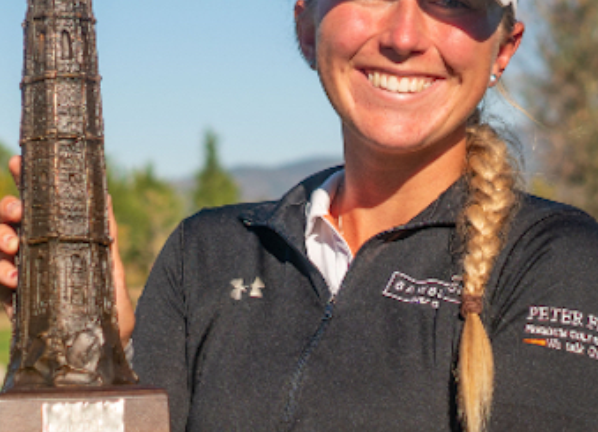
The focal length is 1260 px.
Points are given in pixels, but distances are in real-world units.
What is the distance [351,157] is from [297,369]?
52 centimetres

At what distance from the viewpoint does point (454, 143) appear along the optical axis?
99.8 inches

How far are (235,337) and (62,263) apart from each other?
37 cm

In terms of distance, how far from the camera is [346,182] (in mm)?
2644

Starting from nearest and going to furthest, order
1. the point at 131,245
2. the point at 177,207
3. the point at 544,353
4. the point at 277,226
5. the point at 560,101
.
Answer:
1. the point at 544,353
2. the point at 277,226
3. the point at 560,101
4. the point at 177,207
5. the point at 131,245

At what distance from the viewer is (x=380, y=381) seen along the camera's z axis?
222 centimetres

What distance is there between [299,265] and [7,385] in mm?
615

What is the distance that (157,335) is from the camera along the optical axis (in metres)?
2.50

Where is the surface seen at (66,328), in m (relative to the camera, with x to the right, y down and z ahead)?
(-0.41, 0.20, 2.21)

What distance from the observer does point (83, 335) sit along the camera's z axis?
220 centimetres

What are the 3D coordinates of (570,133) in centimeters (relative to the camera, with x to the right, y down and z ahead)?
(79, -24, 366)

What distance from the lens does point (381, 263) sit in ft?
7.82

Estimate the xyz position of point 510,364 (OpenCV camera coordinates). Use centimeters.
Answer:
(35, 24, 209)

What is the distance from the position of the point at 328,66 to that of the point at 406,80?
162 millimetres

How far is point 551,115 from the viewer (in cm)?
2014

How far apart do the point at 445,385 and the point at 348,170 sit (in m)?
0.60

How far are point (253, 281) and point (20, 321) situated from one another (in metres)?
0.48

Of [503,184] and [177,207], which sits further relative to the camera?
[177,207]

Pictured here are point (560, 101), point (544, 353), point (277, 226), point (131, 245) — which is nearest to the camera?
point (544, 353)

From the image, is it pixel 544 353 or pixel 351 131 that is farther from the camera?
pixel 351 131

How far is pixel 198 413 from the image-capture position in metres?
2.40

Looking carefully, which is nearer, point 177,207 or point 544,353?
point 544,353

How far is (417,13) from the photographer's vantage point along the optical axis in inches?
93.6
